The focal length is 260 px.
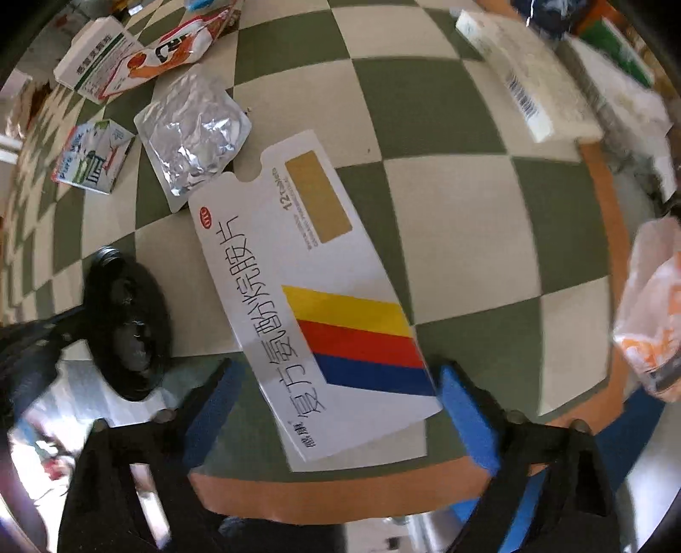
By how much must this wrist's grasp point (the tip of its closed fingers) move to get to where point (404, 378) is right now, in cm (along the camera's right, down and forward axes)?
(2.9, 0.7, -1.4)

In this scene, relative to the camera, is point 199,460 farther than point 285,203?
No

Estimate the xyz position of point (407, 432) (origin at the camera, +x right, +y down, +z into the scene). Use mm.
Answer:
(35, 74, 116)

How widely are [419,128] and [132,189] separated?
175mm

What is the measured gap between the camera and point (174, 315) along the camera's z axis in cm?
12.1

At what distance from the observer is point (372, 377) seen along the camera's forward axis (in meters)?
0.116

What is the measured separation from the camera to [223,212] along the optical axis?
0.118 meters

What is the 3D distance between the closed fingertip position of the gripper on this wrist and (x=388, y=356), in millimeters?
26

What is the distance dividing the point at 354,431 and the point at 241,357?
0.219 feet

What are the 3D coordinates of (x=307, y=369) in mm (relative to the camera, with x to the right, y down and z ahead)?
(-15, 38, 117)

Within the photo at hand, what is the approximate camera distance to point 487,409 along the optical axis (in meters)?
0.067

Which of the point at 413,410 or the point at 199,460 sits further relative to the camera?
the point at 413,410

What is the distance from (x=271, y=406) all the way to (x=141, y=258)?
111 millimetres

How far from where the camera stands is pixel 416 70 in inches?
4.44

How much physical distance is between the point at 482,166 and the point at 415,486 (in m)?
0.182

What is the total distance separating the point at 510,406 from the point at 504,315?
0.054 m

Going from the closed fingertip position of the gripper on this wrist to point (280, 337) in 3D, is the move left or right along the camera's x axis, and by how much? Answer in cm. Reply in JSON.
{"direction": "left", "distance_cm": 2.8}

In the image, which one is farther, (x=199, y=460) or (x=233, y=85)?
(x=233, y=85)

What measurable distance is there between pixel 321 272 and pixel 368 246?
0.078ft

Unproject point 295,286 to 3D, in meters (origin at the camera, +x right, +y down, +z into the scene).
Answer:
(-0.020, 0.000, 0.117)

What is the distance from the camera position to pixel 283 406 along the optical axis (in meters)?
0.118

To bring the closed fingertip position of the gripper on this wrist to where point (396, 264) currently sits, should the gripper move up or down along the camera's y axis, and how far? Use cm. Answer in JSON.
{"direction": "up", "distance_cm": 4.6}

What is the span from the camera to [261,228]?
118 mm

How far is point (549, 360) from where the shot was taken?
4.40 inches

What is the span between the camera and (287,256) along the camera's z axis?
117 mm
